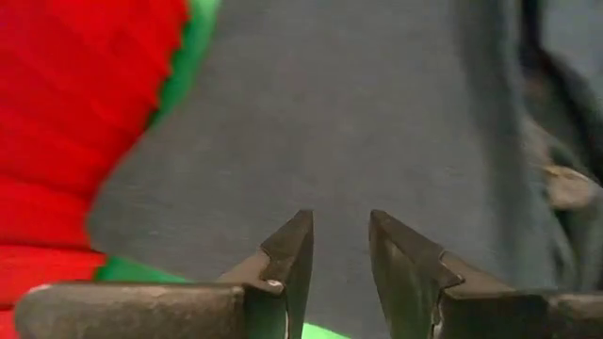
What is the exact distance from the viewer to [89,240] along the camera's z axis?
205 mm

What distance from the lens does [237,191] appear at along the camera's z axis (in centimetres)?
21.2

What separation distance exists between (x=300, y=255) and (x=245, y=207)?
13.8 cm

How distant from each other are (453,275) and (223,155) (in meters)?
0.19

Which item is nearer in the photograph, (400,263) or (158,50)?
(400,263)

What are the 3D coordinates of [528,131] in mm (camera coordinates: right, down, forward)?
(136, -25, 184)

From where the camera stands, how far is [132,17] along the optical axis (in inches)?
8.55

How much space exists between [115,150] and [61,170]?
4.2 centimetres

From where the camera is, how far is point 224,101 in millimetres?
239

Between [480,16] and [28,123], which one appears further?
[480,16]

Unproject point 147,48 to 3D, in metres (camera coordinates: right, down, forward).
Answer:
(-0.123, -0.098, 0.238)

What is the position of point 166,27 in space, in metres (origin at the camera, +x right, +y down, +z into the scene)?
(-0.116, -0.122, 0.255)

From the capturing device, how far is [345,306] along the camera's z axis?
17.6cm

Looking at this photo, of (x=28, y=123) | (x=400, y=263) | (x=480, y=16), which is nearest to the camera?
(x=400, y=263)

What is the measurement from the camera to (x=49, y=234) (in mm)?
178

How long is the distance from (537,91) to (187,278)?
0.822ft

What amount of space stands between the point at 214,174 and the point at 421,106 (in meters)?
0.15

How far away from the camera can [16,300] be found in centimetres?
16.7

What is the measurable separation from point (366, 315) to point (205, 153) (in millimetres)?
155

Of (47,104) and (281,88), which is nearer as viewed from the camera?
(47,104)

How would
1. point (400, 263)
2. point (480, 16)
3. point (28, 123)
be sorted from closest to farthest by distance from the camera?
point (400, 263) → point (28, 123) → point (480, 16)

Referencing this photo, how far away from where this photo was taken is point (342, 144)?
0.21m

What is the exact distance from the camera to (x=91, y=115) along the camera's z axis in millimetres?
196
